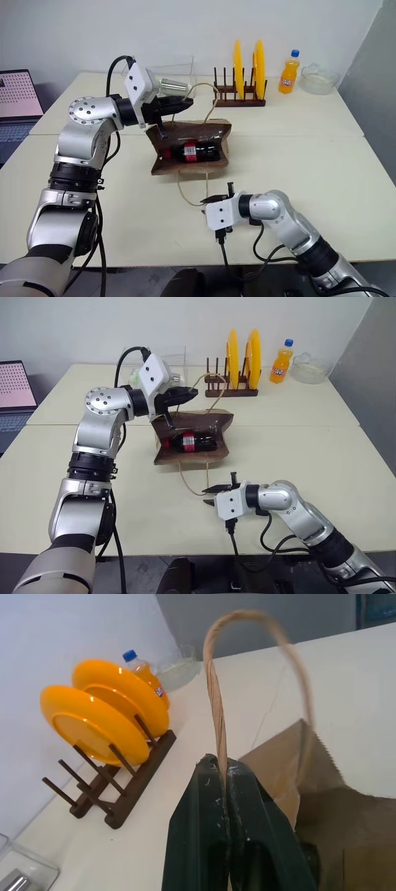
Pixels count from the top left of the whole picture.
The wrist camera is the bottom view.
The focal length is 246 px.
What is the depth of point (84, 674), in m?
0.383
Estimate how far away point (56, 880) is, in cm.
34.9
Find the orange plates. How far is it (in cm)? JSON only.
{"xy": [99, 718], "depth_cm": 33.5}
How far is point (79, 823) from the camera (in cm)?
42.3
